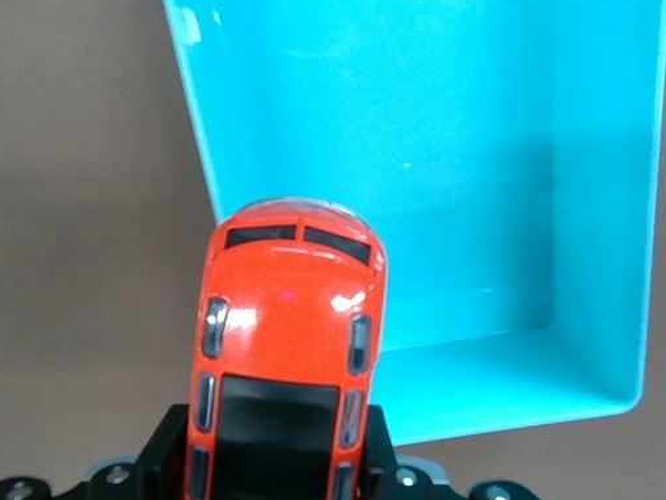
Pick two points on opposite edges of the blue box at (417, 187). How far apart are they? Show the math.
True size ≈ 24.7 cm
Edges: (209, 187), (656, 187)
Apparent size = 656 − 209 = 447 px
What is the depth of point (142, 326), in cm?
41.0
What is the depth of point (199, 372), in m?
0.118
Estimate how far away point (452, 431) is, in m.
0.326
